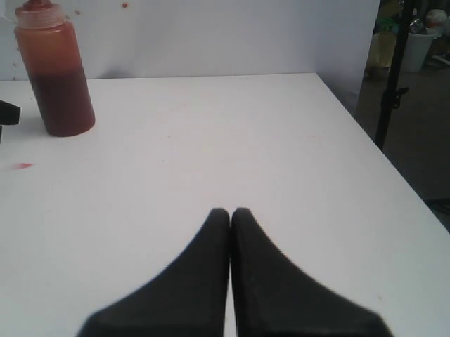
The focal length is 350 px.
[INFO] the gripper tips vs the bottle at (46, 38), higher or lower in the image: lower
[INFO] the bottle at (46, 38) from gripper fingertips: 42 cm
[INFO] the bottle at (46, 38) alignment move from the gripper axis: 22 cm to the left, then 6 cm up
